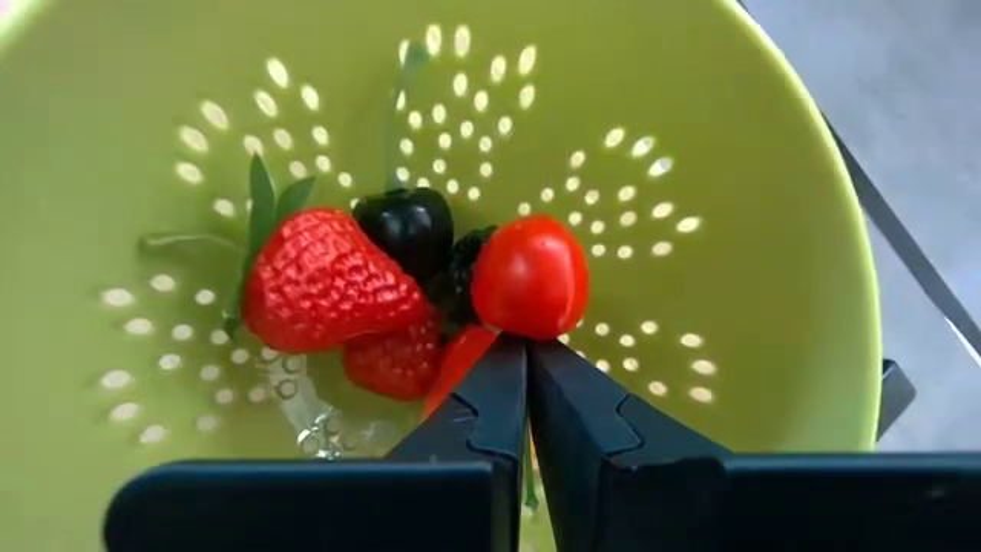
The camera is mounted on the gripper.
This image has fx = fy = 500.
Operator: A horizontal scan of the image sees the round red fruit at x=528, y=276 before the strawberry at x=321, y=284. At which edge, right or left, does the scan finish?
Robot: Left
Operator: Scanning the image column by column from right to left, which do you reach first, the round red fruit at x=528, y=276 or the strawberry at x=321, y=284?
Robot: The round red fruit
